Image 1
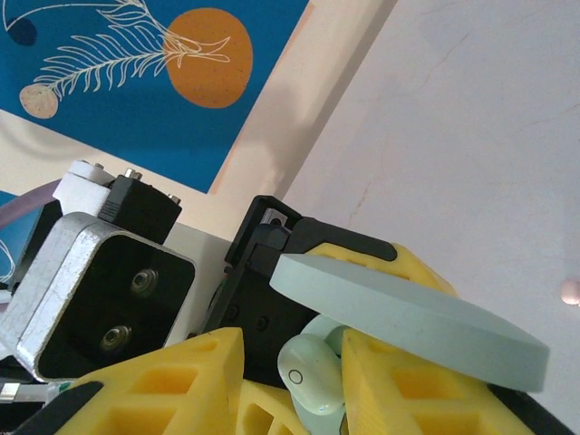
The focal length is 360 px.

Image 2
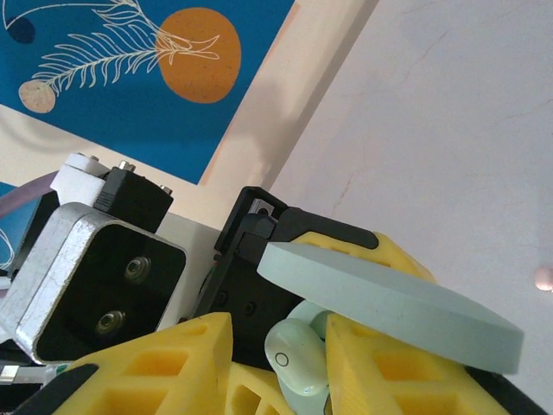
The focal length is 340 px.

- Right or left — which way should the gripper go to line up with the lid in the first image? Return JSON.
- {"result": "right"}
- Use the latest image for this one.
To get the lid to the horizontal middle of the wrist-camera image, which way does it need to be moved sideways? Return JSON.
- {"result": "left"}
